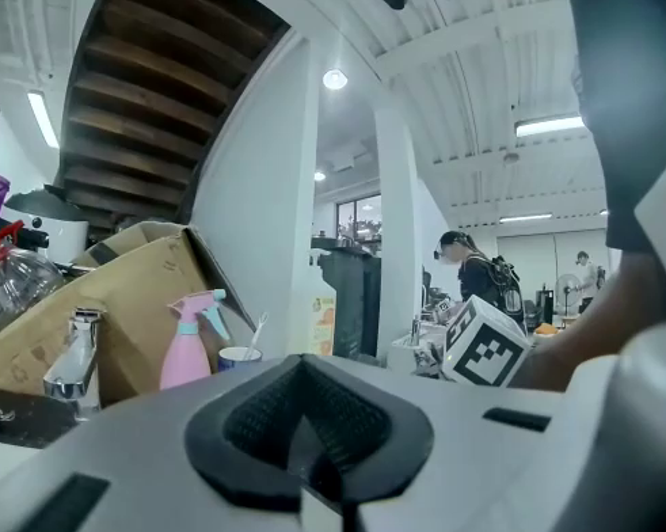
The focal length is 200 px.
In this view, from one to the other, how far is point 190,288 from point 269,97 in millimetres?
1510

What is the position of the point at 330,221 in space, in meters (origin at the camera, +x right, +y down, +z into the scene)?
(-0.077, -1.586, 7.282)

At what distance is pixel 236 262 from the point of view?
1.08 metres

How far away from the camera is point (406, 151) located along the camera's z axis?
141.1cm

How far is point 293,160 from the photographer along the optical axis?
855mm

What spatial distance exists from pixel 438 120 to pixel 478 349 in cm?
264.7

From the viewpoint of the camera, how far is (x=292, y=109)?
919 mm

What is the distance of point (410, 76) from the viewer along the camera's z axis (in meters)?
1.40

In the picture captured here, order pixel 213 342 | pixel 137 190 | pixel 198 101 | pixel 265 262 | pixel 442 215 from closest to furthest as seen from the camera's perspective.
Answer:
pixel 213 342
pixel 265 262
pixel 198 101
pixel 137 190
pixel 442 215

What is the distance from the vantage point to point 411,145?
153.8 cm

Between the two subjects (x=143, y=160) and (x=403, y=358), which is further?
(x=143, y=160)

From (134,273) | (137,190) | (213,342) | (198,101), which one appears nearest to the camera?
(134,273)

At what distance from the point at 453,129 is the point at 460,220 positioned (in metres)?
3.23

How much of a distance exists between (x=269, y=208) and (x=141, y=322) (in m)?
0.80

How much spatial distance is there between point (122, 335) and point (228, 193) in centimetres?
133.1

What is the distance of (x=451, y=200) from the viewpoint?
12.678ft

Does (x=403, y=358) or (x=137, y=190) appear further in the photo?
(x=137, y=190)

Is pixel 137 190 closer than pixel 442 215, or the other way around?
pixel 137 190

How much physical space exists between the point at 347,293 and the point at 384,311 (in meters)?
0.41

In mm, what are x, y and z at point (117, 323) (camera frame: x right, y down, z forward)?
(-306, 94, 196)

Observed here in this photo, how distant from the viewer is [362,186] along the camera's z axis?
6253mm

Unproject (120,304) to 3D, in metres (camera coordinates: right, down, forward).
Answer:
(-0.299, 0.064, 0.199)

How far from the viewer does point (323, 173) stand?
622.8 centimetres
